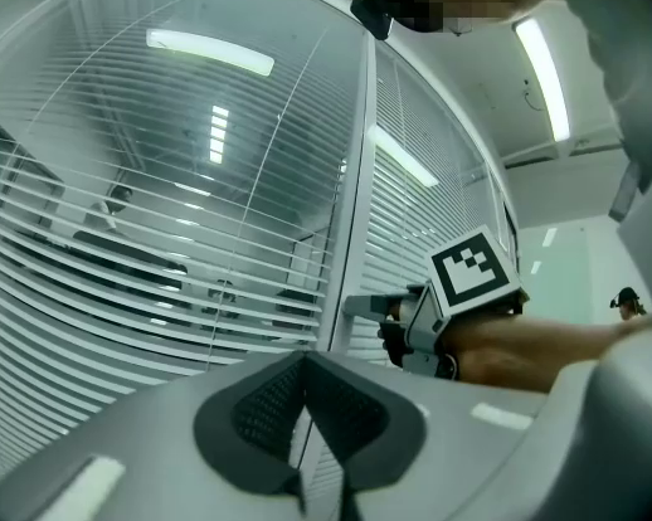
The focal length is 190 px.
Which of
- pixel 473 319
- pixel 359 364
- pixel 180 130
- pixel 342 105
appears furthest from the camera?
pixel 342 105

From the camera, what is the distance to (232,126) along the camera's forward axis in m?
0.241

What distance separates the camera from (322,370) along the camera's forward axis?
0.277 ft

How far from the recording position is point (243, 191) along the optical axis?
0.796 feet

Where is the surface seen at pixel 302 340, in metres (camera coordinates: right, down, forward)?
(-0.035, 0.124, 0.278)

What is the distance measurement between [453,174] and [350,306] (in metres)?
0.791

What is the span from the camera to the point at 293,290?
0.898 feet

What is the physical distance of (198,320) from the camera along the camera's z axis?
20.0 centimetres

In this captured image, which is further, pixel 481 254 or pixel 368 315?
pixel 368 315

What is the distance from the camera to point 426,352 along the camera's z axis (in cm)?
15.9

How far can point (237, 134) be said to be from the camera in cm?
24.5

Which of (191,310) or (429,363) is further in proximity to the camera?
(191,310)

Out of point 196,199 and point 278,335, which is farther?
point 278,335

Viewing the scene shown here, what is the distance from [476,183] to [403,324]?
1.161 meters

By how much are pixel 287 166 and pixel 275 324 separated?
24.7 cm

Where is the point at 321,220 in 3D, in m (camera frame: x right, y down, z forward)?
(-0.007, -0.066, 0.312)

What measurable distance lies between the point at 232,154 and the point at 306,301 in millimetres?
252

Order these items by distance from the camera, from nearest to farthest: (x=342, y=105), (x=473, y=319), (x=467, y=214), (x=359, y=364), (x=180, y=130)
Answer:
(x=359, y=364), (x=473, y=319), (x=180, y=130), (x=342, y=105), (x=467, y=214)

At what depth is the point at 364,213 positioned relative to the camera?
332 millimetres

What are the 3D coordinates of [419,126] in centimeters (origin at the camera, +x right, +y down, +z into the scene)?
(35.7, -49.6, 59.2)

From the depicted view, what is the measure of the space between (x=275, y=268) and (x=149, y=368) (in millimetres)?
216

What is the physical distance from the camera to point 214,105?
8.83 inches

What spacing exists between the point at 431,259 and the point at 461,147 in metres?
1.126
